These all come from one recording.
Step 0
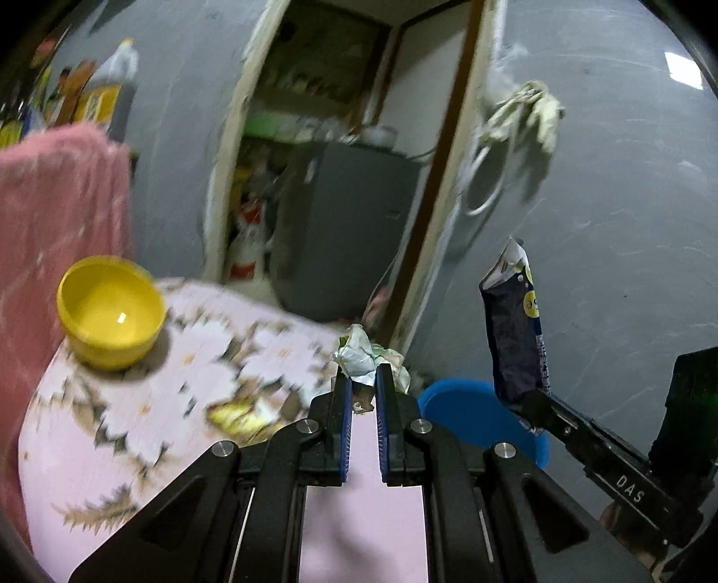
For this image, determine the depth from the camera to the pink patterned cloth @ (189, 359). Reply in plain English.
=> The pink patterned cloth @ (189, 359) sits 27.4 centimetres from the camera.
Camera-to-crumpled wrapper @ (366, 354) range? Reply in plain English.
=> The depth at the crumpled wrapper @ (366, 354) is 11.5 centimetres.
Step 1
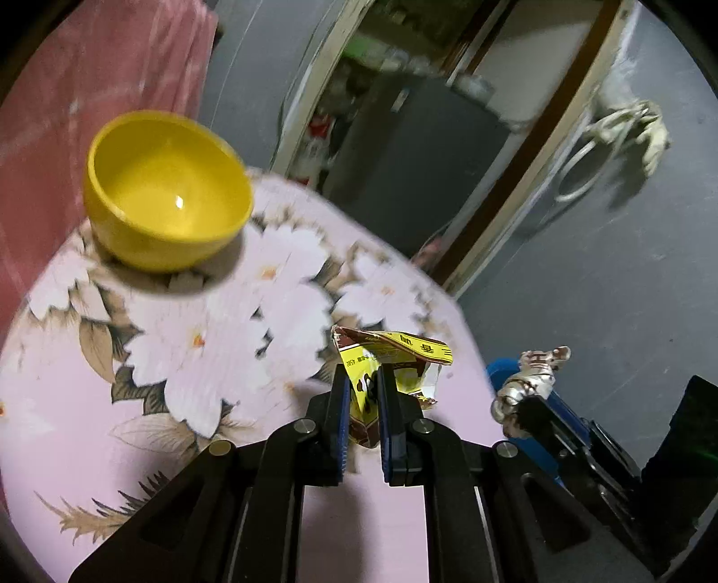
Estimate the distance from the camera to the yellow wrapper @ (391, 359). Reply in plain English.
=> From the look of it, the yellow wrapper @ (391, 359) is 12.7 centimetres from the camera.
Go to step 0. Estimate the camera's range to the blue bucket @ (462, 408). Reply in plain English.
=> In camera coordinates, the blue bucket @ (462, 408) has a depth of 52.9 centimetres.
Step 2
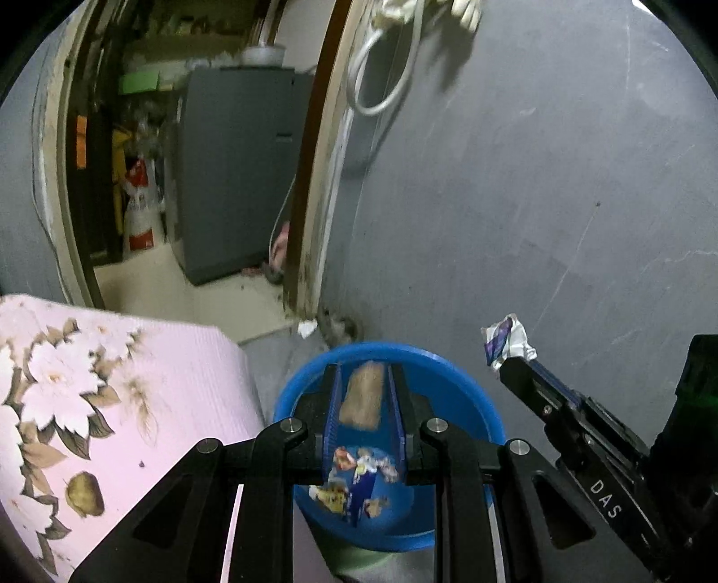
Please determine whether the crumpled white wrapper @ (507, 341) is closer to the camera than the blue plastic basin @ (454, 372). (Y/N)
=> Y
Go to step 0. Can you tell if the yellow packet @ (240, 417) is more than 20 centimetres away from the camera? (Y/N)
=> Y
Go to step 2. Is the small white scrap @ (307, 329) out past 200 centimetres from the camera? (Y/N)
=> N
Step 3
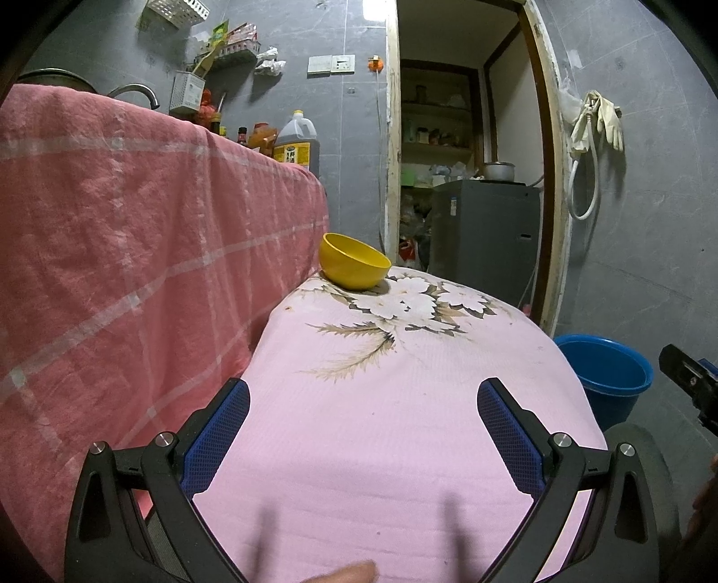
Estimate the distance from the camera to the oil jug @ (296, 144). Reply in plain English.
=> The oil jug @ (296, 144) has a depth from the camera of 68.7 centimetres.
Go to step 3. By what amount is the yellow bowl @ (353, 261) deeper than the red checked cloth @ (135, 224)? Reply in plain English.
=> The distance from the camera to the yellow bowl @ (353, 261) exceeds that to the red checked cloth @ (135, 224) by 30.8 centimetres.
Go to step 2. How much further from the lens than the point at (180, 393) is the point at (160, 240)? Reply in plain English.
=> Relative to the camera, the point at (160, 240) is deeper than the point at (180, 393) by 98.5 centimetres.
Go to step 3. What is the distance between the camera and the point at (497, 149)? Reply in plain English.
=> Looking through the camera, the point at (497, 149) is about 166.7 centimetres away.
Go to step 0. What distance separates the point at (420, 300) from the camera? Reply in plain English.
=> From the look of it, the point at (420, 300) is 101.9 centimetres from the camera.
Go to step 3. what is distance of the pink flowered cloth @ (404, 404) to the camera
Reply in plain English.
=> The range from the camera to the pink flowered cloth @ (404, 404) is 22.3 centimetres.
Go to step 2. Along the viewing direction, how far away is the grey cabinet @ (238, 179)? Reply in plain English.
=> The depth at the grey cabinet @ (238, 179) is 86.0 centimetres.
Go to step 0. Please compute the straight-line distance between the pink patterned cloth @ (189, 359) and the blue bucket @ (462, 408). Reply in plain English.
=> Between the pink patterned cloth @ (189, 359) and the blue bucket @ (462, 408), the distance is 51.6 centimetres.
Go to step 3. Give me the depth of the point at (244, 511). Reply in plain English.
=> The estimated depth of the point at (244, 511) from the camera is 11.9 centimetres.
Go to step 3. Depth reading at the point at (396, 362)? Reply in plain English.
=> The distance from the camera to the point at (396, 362) is 29.0 centimetres.
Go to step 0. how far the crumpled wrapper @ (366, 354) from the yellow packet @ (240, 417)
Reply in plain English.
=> The direct distance between the crumpled wrapper @ (366, 354) and the yellow packet @ (240, 417) works out to 19.4 centimetres.
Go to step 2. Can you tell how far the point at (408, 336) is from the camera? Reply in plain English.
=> The depth at the point at (408, 336) is 79.6 centimetres.
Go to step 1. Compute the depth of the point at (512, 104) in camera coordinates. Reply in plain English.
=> Seen from the camera, the point at (512, 104) lies at a depth of 91.3 centimetres.
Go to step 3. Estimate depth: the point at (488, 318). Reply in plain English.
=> Looking through the camera, the point at (488, 318) is about 46.1 centimetres away.
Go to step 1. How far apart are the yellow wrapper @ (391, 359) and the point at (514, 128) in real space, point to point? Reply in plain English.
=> distance from the yellow wrapper @ (391, 359) to the point at (514, 128) is roughly 131.7 centimetres
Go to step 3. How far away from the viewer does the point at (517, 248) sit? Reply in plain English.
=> The depth at the point at (517, 248) is 125.6 centimetres.
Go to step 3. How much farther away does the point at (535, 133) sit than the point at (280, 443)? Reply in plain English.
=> From the camera, the point at (535, 133) is more distant than the point at (280, 443) by 93.9 centimetres.
